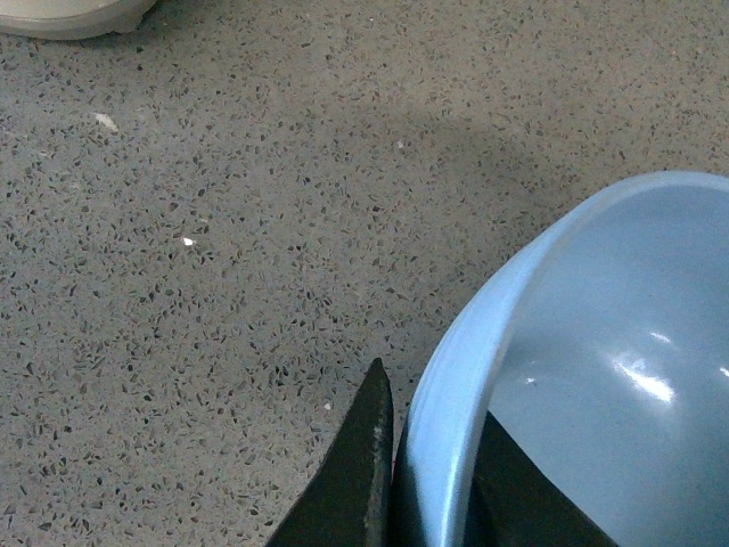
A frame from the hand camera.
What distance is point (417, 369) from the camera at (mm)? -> 162 mm
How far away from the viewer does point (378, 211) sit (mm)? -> 176 mm
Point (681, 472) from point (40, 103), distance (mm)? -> 247 mm
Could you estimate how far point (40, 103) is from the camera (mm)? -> 169 mm
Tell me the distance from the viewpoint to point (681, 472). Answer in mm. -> 127 mm
